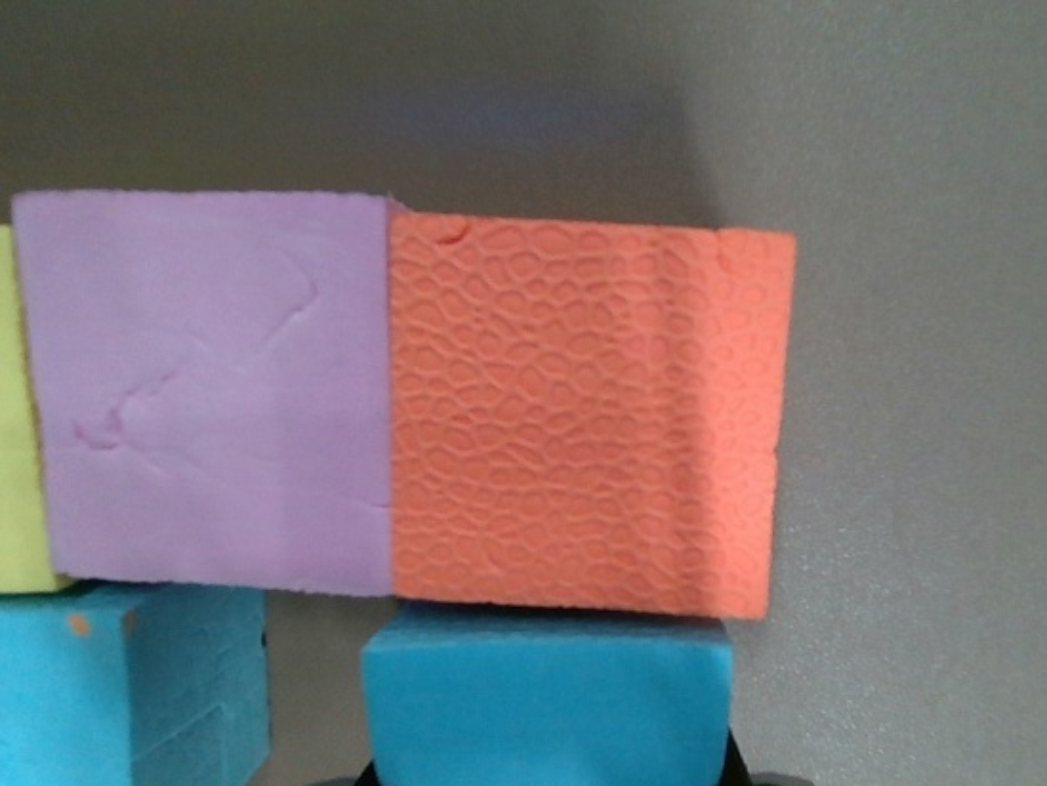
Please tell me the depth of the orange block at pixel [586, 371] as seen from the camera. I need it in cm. 10.9 cm
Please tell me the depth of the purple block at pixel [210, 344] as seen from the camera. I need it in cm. 11.4 cm
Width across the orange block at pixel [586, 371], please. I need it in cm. 5.8 cm
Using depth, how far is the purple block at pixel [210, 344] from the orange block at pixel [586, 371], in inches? 2.3 in
